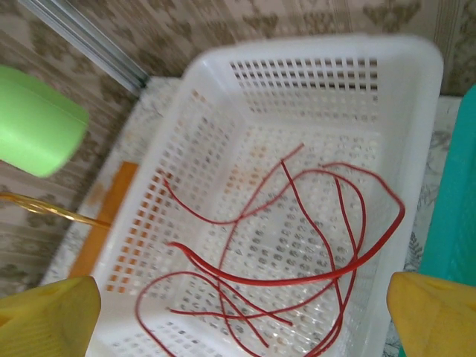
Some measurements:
Compared with the spot now at the image centre, does the teal basket near x=448, y=259 slip out of the picture later or earlier when the camera turns right?
=> Later
Sorting detections by x descending, would the teal basket near x=448, y=259 come after or before an object sitting exactly at the image centre?
=> Before
